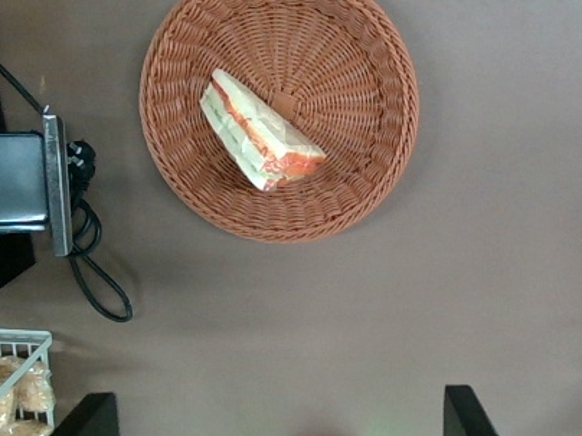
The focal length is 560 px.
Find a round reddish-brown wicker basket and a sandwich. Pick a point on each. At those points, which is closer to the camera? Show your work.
Round reddish-brown wicker basket: pixel (343, 26), depth ≈ 60.1 cm
Sandwich: pixel (258, 131), depth ≈ 53.9 cm
Compare the depths: 53.9 < 60.1
Answer: sandwich
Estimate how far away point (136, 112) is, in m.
0.637
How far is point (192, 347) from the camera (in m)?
0.723
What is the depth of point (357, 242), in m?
0.687
